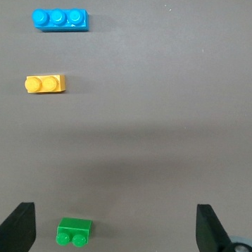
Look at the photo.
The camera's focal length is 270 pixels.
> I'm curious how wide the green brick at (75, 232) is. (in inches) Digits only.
2.5
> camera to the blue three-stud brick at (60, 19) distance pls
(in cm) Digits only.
48.2
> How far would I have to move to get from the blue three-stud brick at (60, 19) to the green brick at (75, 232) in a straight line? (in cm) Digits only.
40.6
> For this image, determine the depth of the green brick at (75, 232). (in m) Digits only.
0.534
